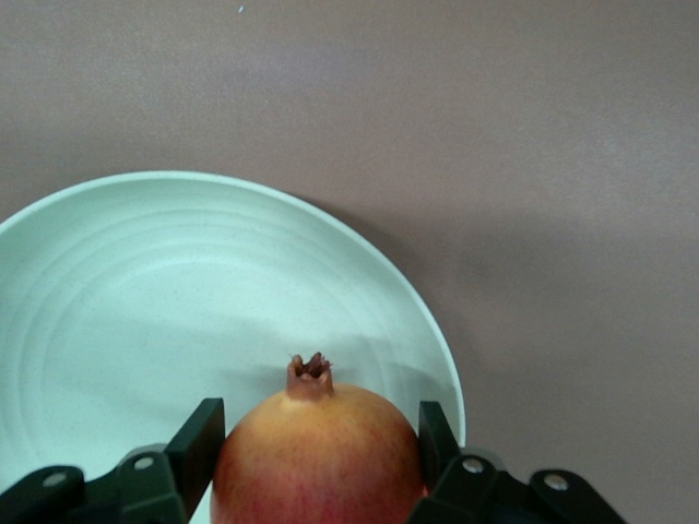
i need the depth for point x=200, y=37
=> 16.7 cm
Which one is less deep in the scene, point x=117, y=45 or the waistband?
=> I don't see any waistband in this image.
